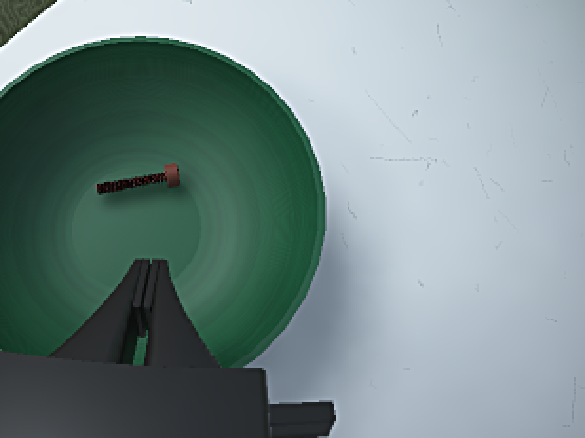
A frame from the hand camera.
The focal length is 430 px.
Prompt: Find the distance between the bowl at [82, 241] and the camera. Tell me briefly.
Response: 18.8 cm or so.

Prompt: How far into the scene is the bolt at [143, 181], counting from the camera? Tell me briefly.
Response: I'd estimate 19.6 cm.

Prompt: How far does point [202, 181] lie from the point of view of this shot? Tell me briefly.
Response: 21.0 cm.

Prompt: Give the 3D distance separating the bowl at [82, 241] and the bolt at [143, 181]. Tell me briefly.
Response: I get 4.2 cm.

Prompt: What's the camera's distance to point [445, 372]? Tell me briefly.
Response: It's roughly 21.2 cm from the lens.

